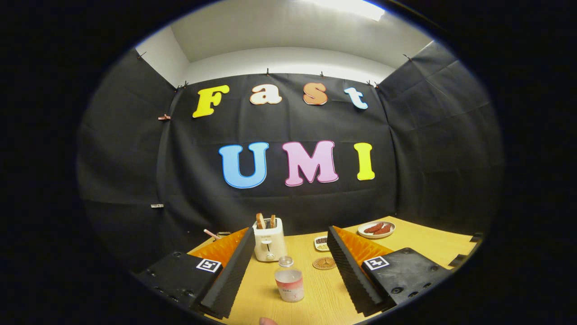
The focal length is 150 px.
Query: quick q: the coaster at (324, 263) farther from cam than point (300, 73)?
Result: No
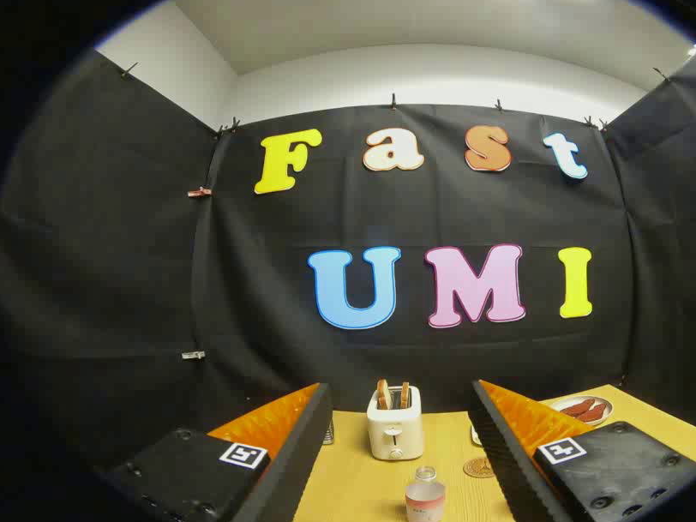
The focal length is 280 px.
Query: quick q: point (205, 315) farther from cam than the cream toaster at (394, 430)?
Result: Yes
